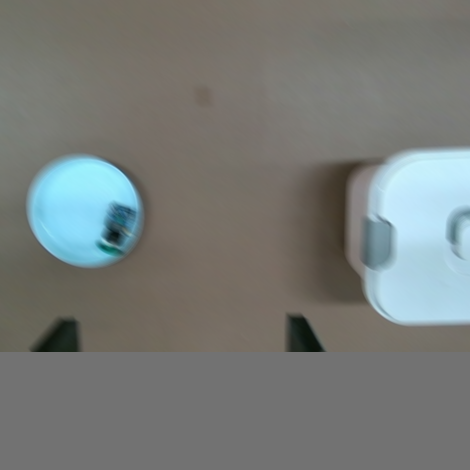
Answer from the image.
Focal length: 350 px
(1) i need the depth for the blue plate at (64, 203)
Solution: ~59.7 cm
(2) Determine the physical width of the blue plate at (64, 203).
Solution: ~18.7 cm
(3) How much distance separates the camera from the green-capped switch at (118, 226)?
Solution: ~57.5 cm
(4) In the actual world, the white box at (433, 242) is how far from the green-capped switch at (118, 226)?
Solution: ~45.4 cm
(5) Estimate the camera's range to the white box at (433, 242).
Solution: ~45.5 cm
